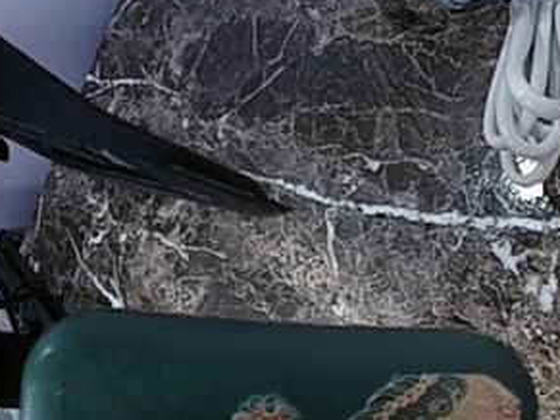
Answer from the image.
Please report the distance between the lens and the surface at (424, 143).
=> Along the camera's viewing axis, the surface at (424, 143) is 13.6 inches out.
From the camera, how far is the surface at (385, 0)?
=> The surface at (385, 0) sits 15.1 inches from the camera.
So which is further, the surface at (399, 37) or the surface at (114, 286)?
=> For the surface at (399, 37) versus the surface at (114, 286), the deeper object is the surface at (114, 286).
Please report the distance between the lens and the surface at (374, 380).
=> Looking through the camera, the surface at (374, 380) is about 2.6 inches away.
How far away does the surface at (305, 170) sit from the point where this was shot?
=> Relative to the camera, the surface at (305, 170) sits at a depth of 15.7 inches.
